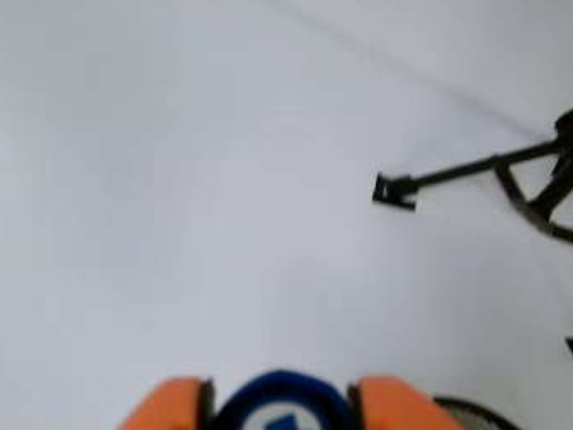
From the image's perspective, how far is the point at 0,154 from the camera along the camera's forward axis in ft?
1.282

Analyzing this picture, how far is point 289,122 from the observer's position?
1.451 ft

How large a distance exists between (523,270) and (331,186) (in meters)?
0.147

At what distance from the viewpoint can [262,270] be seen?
14.67 inches

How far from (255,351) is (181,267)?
0.073 meters

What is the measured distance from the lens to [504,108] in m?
0.466

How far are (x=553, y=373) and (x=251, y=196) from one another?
0.229 m

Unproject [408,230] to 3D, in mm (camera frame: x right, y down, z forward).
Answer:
(87, 11, 407)

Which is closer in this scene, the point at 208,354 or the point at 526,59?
the point at 208,354

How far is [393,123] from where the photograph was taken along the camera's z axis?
0.457 metres

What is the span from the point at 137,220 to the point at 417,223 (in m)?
0.195

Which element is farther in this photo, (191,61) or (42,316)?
(191,61)

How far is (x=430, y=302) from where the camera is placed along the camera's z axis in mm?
379

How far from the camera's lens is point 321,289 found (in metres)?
0.373

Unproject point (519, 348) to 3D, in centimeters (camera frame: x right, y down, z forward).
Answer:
(15.1, 8.7, 37.0)

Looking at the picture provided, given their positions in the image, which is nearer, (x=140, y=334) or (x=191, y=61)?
(x=140, y=334)

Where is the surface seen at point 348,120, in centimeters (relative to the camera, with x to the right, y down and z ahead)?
(4.8, -7.3, 45.2)

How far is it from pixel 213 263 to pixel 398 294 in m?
0.124

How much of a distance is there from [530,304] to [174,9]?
36.0cm

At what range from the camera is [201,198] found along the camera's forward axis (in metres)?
0.395

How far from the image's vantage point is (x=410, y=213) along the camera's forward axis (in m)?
0.415
